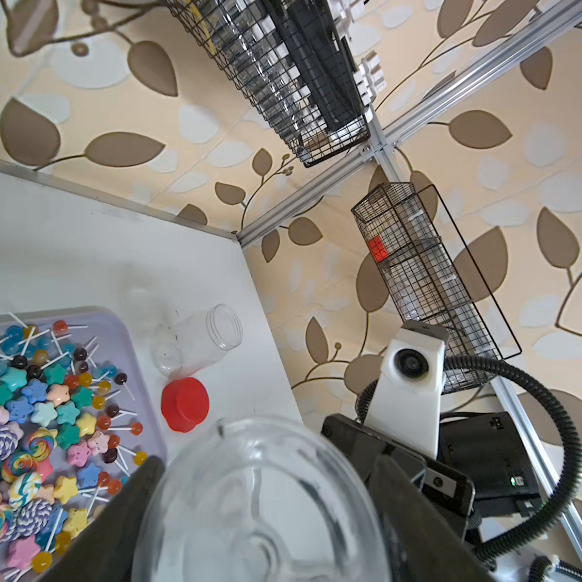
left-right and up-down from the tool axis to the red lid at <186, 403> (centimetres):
left by 12.2, down by 26.0
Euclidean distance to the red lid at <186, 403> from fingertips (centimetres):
40.7
